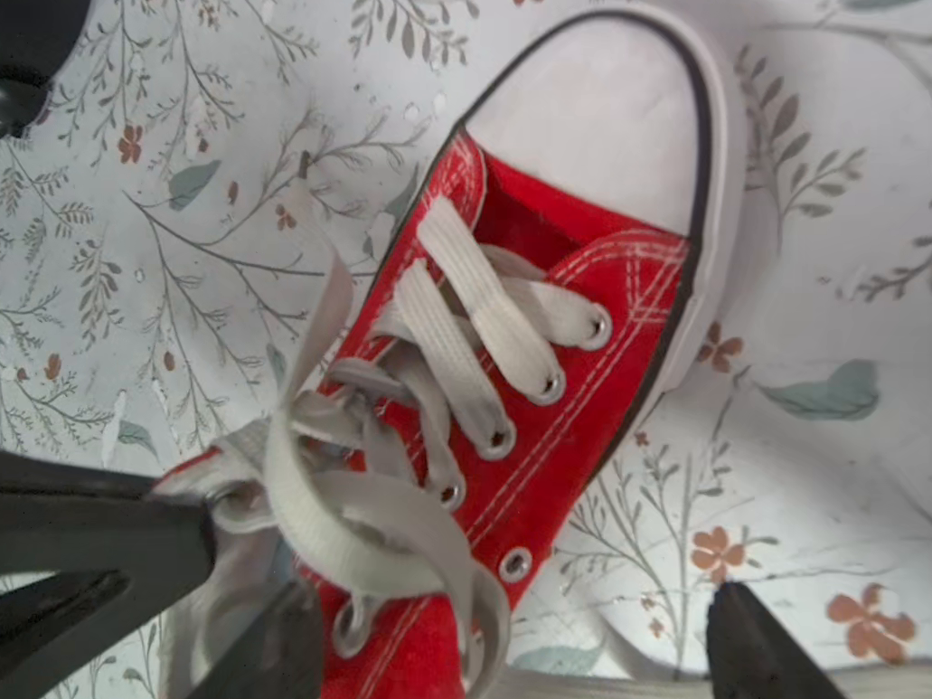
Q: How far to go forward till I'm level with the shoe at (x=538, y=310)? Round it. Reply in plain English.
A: Projected onto the approach axis, the distance from the fingertips to the shoe at (x=538, y=310) comes to 0.06 m.
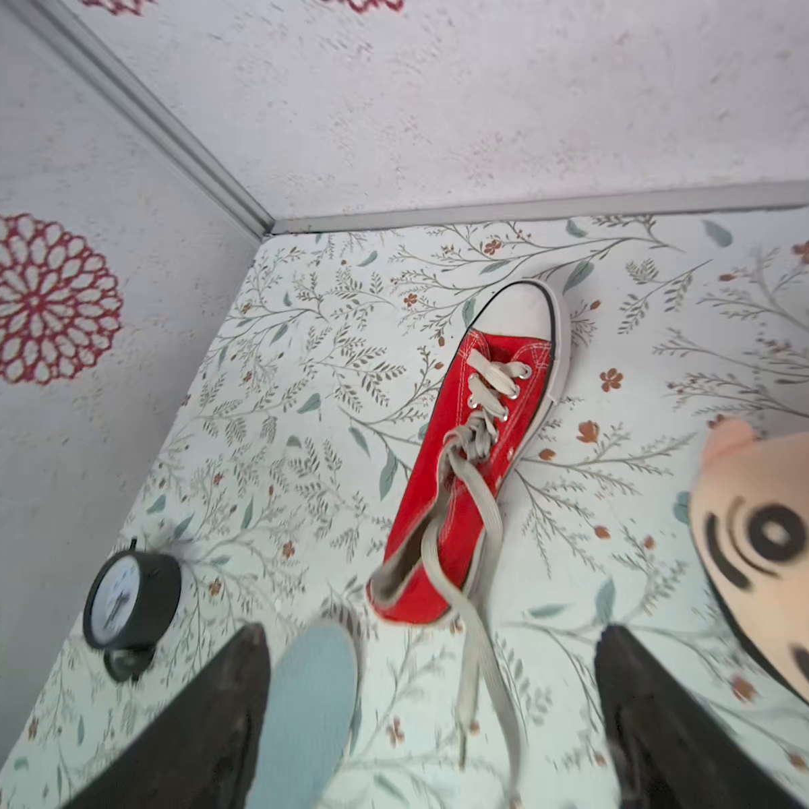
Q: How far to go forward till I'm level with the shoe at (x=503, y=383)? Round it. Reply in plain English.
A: Projected onto the approach axis, the distance from the fingertips to the shoe at (x=503, y=383) comes to 0.22 m.
